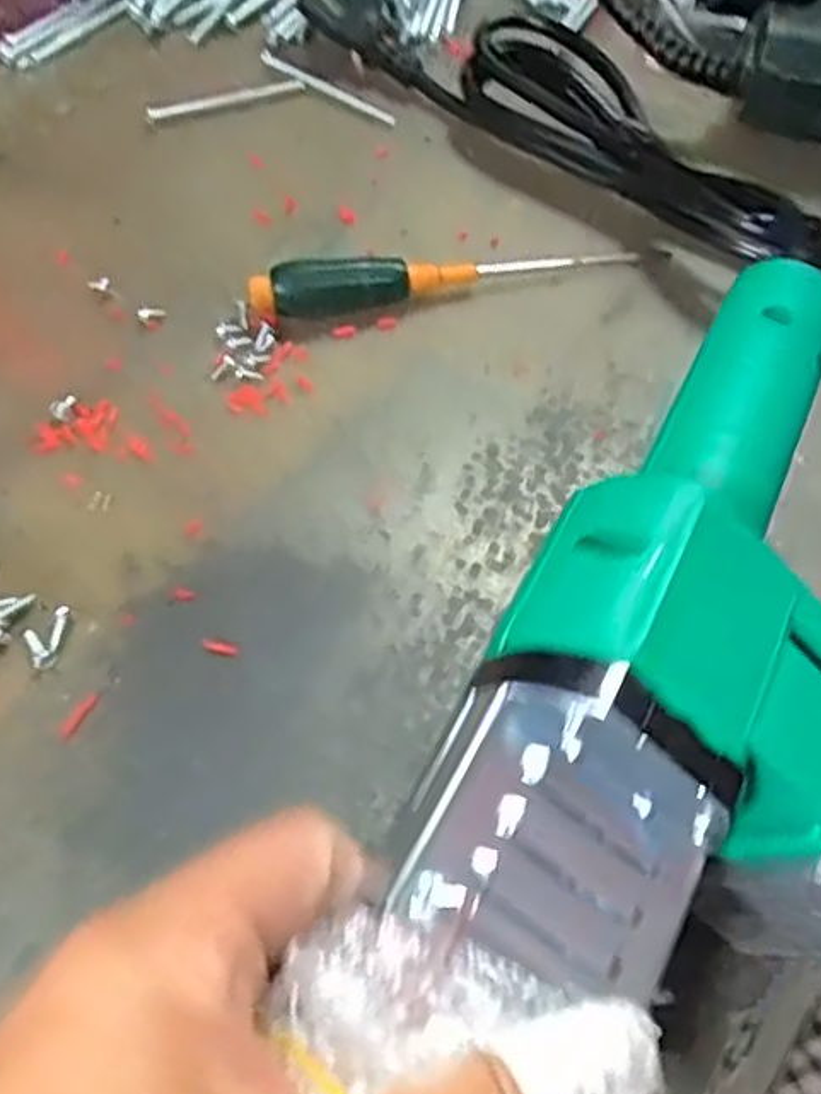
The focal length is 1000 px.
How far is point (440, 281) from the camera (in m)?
0.342
